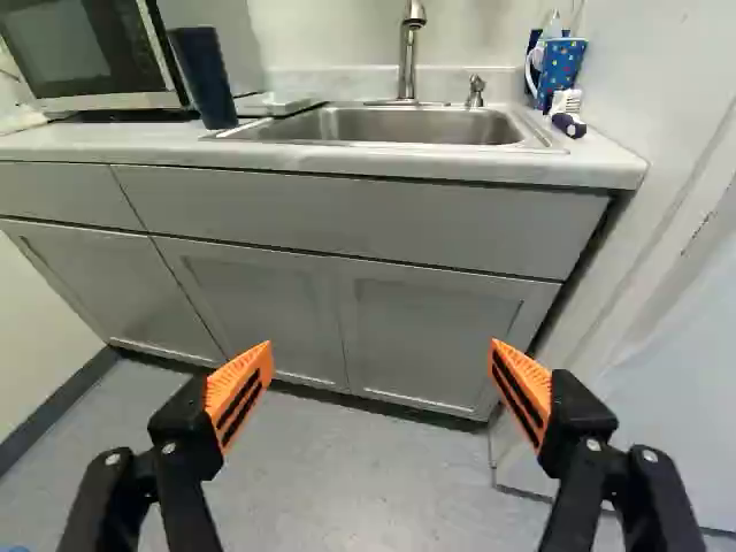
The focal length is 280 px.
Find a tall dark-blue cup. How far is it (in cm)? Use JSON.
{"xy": [202, 77], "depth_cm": 52.0}
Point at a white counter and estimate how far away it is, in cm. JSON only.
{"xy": [104, 142], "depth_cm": 53.1}
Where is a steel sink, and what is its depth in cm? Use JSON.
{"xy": [380, 127], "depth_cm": 81.9}
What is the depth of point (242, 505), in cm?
76.7
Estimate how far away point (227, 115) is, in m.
0.572
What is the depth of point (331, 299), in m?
0.656
